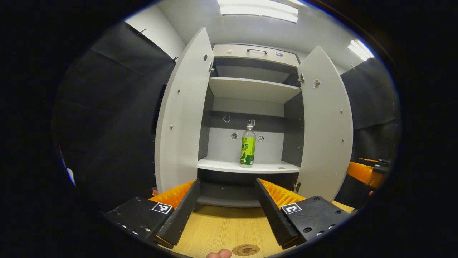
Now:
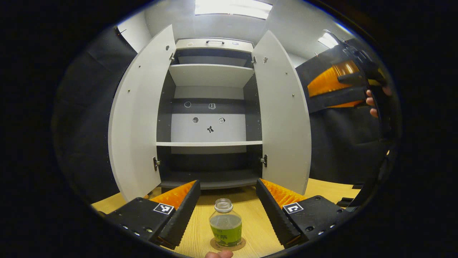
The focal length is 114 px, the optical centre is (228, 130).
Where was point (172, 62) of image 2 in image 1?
[211, 74]
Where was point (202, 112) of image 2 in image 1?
[241, 128]
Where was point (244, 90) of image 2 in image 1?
[285, 107]
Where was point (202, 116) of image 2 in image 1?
[241, 133]
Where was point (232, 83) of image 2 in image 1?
[274, 99]
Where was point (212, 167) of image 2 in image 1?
[244, 182]
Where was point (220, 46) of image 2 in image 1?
[263, 57]
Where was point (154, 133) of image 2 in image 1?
[195, 157]
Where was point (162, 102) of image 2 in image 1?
[203, 117]
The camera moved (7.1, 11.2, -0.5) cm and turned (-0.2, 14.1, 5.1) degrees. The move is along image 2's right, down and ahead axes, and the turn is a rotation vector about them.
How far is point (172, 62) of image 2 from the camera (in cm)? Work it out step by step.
In image 1: (211, 74)
Lens distortion: too large to triangulate
Depth ≈ 45.7 cm
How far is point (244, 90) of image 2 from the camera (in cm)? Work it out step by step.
In image 1: (285, 107)
Lens distortion: too large to triangulate
Depth ≈ 73.0 cm
